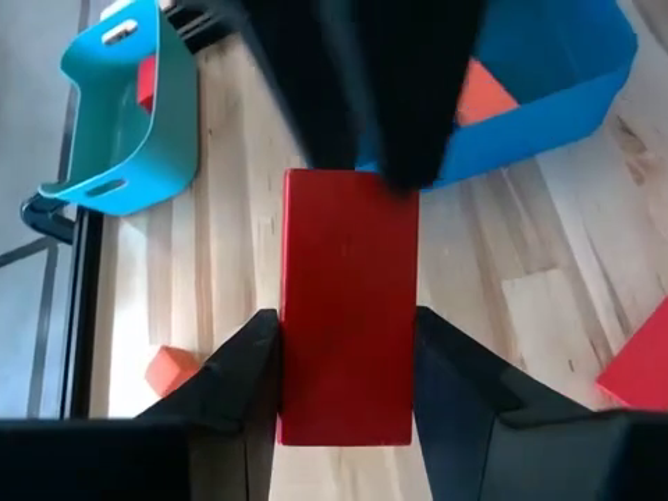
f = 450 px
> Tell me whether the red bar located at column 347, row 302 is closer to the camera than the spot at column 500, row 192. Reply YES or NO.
YES
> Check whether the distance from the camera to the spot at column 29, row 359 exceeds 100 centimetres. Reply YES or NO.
YES
